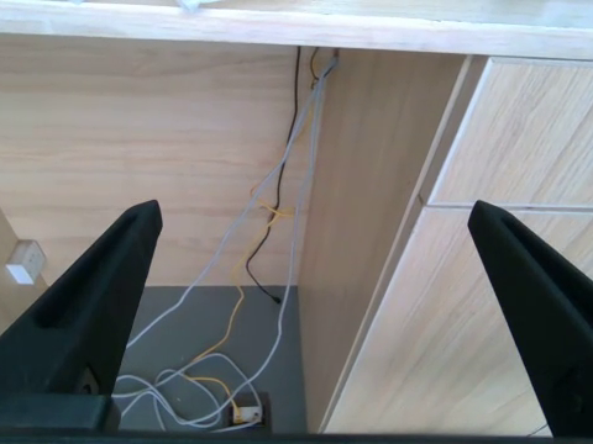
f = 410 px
Depth order question: does the drawers at (562, 123) come after the spot at (303, 36) going away from the camera? Answer yes or no.
Yes.
how far away is the drawers at (562, 123) from the spot at (155, 382)
Looks like 981 millimeters.
Does the camera see the spot at (266, 22) from a shorter distance than the spot at (289, 228)? Answer yes or no.
Yes.
Which sits further from the lens, the spot at (119, 85) or the spot at (69, 247)?
Farther: the spot at (69, 247)
What distance is the spot at (47, 104) from the camera at?
I'd estimate 747 millimeters.
Depth of the spot at (155, 382) from the viewer?
That's 977 millimeters.
